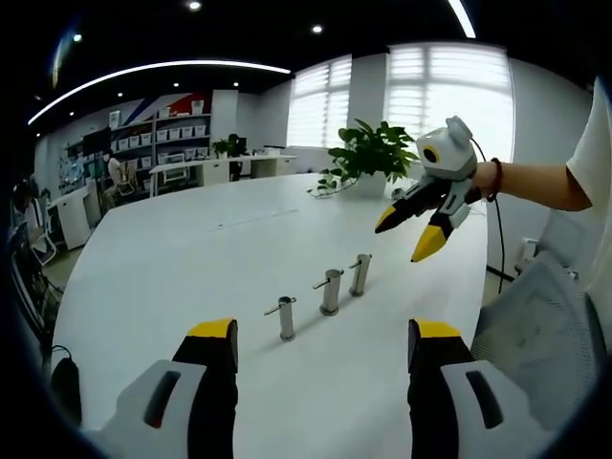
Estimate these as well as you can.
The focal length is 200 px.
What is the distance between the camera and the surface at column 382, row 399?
14.6 cm
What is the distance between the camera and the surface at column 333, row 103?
297.7 cm
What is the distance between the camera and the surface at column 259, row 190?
86.9 cm
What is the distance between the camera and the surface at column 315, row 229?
51.5 cm
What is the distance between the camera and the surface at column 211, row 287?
28.2 cm
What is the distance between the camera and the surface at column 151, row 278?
26.7 cm
